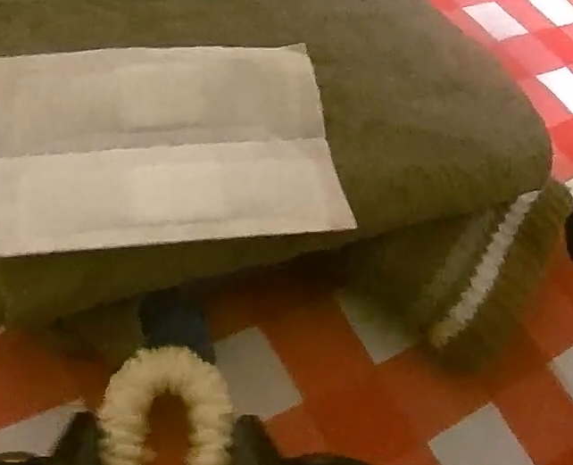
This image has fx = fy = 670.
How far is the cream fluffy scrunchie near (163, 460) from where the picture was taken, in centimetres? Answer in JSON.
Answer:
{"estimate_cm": 15.9}
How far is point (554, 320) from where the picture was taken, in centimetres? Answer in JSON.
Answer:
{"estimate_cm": 21.6}
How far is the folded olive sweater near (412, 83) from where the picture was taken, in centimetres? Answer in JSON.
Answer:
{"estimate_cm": 19.9}
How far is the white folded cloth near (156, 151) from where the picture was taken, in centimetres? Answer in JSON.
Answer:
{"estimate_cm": 16.6}
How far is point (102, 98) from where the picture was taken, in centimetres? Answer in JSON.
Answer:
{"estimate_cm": 16.6}
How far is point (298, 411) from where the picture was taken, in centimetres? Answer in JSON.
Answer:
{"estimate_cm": 17.9}
